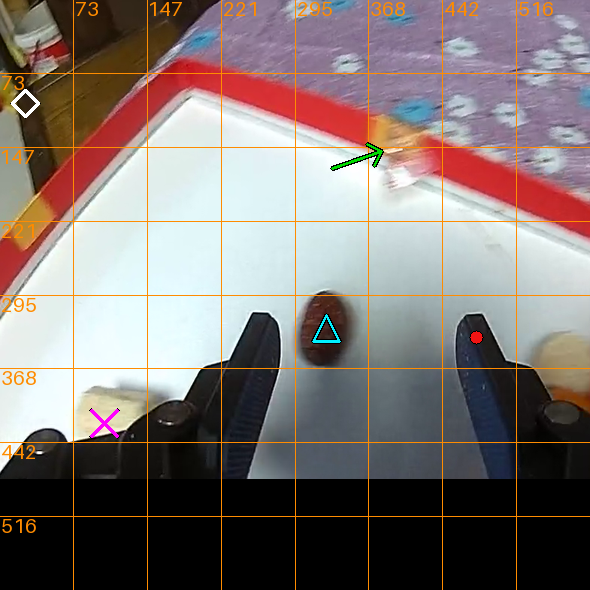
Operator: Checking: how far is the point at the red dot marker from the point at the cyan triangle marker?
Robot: Straight line: 7.5 cm.
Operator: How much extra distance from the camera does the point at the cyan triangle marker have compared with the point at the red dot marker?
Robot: Roughly 6.8 cm.
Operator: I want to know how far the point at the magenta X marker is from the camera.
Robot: Its depth is about 14.5 cm.
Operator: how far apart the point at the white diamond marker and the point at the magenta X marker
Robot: Around 88.5 cm, point to point.
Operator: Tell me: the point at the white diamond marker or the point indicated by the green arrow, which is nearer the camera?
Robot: That's the point indicated by the green arrow.
